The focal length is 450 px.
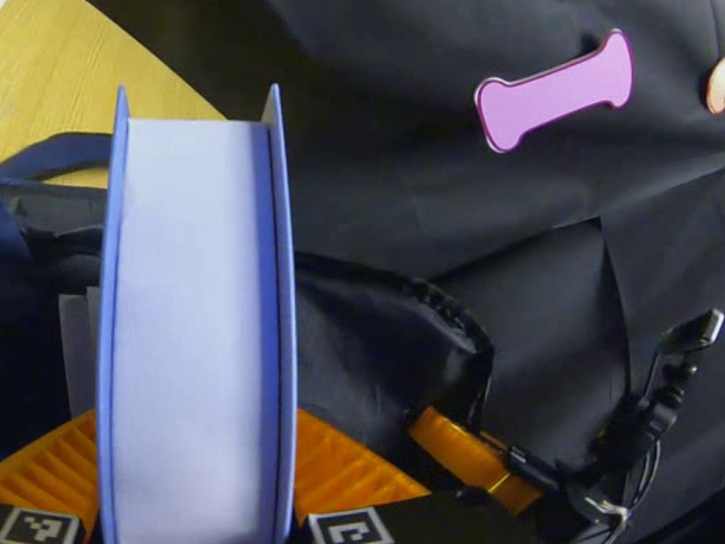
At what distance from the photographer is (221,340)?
97 mm

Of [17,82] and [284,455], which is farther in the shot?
[17,82]

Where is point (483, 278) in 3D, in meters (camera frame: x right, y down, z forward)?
(0.224, 0.019, 0.788)

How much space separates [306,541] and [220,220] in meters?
0.087

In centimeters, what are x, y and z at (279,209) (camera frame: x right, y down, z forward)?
(-2.1, -1.8, 10.8)

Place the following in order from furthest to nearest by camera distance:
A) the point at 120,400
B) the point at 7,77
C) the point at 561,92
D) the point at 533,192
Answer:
the point at 533,192, the point at 561,92, the point at 7,77, the point at 120,400

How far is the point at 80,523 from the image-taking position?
2.36 inches

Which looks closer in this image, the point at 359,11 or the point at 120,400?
the point at 120,400

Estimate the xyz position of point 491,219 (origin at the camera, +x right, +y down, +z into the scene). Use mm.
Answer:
(238, -97, 768)

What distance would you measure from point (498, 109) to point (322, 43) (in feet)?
0.928

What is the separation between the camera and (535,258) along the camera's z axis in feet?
2.611

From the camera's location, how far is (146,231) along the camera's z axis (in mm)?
96

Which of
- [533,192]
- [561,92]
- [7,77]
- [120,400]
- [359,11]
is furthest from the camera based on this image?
[533,192]

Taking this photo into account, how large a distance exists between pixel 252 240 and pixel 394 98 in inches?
20.17

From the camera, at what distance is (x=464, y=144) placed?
0.665 meters

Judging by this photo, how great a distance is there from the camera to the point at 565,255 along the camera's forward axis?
0.794 m

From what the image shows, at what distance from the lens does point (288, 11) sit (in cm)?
40.0

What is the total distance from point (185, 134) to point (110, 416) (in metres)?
0.086

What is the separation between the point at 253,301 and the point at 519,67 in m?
0.566

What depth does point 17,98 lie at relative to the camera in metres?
0.250

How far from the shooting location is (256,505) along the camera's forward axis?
9.0 centimetres

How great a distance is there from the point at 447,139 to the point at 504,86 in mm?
145
